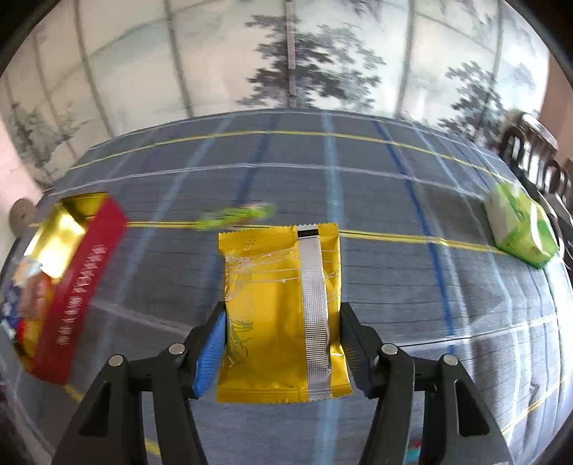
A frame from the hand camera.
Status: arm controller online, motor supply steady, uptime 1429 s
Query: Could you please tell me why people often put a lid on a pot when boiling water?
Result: A lid keeps heat in, so the water boils sooner and less energy is used.
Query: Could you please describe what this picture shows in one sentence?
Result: A black two-fingered gripper holds a yellow packet above a table with a striped cloth, with a red box on the left and green items further back.
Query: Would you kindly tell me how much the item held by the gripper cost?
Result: Sorry, I can't tell its price from a photo.
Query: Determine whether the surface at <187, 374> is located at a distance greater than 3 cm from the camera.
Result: yep
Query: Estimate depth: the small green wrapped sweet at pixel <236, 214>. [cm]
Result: 20.4
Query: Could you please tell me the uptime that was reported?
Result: The reported uptime is 1429 s.
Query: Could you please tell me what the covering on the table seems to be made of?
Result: It seems to be made of woven fabric.
